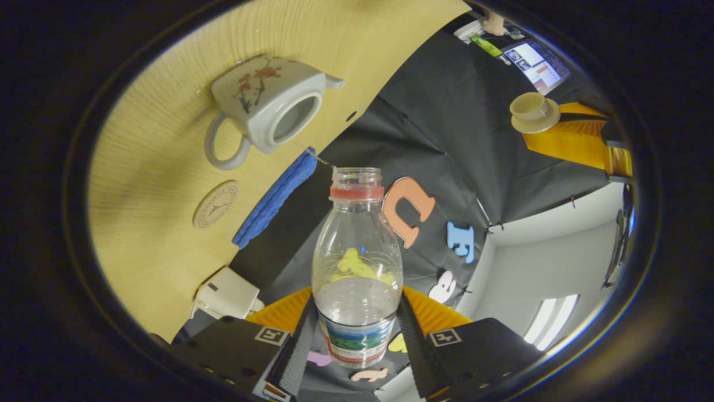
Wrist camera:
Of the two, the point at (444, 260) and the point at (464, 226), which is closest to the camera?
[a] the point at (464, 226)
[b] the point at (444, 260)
b
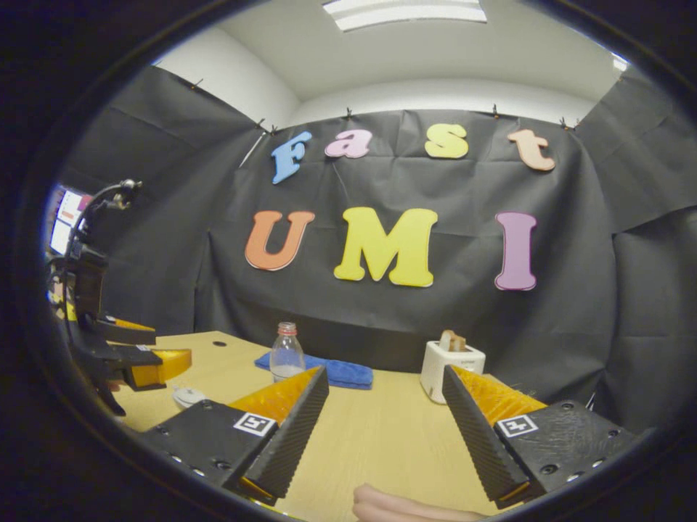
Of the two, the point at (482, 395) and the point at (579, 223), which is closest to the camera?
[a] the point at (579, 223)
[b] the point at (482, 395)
b
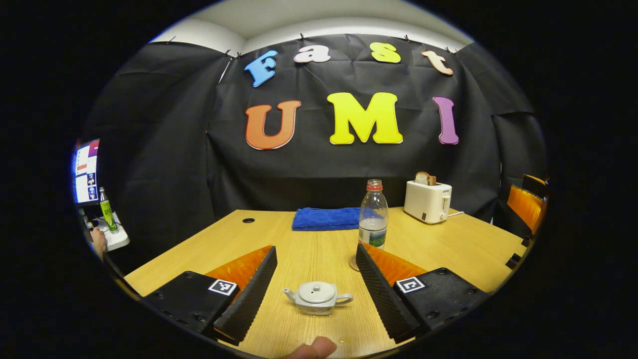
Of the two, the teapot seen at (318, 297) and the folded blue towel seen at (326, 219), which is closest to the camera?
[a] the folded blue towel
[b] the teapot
b
